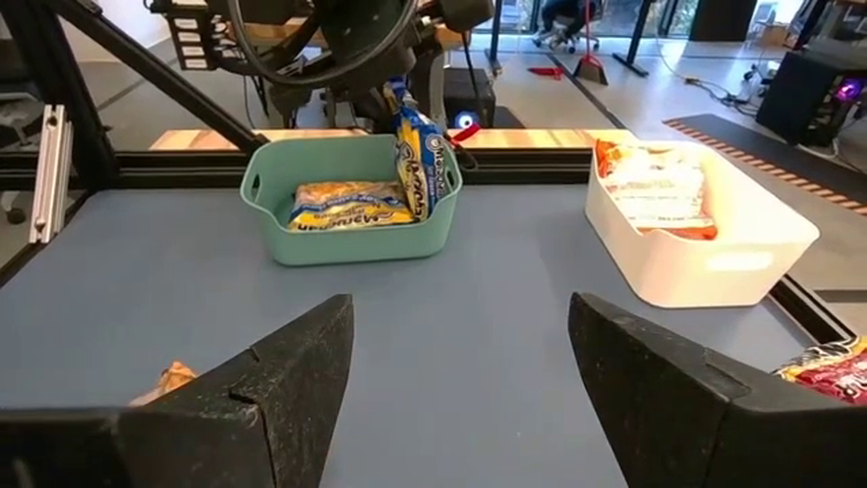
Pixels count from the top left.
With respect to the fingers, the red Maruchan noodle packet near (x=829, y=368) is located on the right.
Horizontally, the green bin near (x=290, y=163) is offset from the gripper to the left.
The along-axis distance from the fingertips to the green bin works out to 39.0 centimetres.
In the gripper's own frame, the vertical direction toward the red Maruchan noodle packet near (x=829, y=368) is down.
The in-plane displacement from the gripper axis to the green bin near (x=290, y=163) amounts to 16.5 centimetres left and 3.4 centimetres down.
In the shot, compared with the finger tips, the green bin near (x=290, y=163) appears higher.
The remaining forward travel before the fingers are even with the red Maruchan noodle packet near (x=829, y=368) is 10.1 centimetres.
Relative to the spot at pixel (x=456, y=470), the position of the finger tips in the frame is higher.
